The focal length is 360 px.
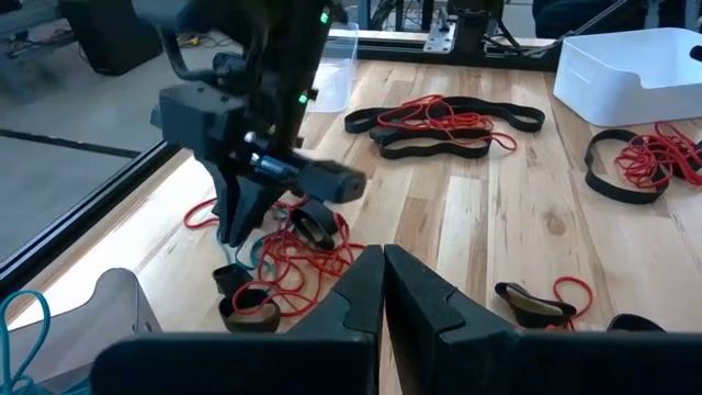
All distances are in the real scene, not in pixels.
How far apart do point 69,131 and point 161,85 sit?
750 mm

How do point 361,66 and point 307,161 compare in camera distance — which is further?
point 361,66

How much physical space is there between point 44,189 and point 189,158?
1965 mm

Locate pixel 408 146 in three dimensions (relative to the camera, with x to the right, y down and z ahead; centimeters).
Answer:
(6.9, -6.8, 44.6)

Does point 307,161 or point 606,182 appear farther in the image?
point 606,182

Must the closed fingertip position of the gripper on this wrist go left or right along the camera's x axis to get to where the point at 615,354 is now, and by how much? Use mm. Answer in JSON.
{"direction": "right", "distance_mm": 16}

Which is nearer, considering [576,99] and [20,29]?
[576,99]

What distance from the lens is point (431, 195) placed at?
0.39 metres

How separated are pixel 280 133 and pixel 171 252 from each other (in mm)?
188

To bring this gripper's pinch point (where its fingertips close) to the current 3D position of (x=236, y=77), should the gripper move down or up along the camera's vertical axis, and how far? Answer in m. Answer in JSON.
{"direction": "up", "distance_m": 0.104}

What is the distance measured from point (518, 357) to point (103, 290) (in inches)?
10.77

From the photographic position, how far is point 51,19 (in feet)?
9.30

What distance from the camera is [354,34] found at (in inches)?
27.44

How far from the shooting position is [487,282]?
306 millimetres

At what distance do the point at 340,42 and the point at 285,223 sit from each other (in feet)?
1.54

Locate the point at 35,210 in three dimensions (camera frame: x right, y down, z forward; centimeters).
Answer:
(-156.3, 4.7, 173.0)

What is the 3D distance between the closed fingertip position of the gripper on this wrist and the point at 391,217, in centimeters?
26.4

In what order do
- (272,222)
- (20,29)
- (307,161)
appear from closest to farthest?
1. (307,161)
2. (272,222)
3. (20,29)

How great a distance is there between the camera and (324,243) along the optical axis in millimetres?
334

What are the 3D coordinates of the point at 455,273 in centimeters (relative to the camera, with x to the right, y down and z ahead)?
(9.1, 6.5, 31.5)

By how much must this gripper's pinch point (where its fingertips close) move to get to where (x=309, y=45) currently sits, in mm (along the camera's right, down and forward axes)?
(-40, -125, 133)

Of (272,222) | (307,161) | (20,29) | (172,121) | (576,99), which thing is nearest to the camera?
(172,121)

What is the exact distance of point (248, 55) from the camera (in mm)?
238

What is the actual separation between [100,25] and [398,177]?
3340 mm

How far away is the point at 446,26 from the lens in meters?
0.74

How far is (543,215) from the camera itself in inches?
14.33

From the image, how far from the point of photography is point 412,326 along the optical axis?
0.07 meters
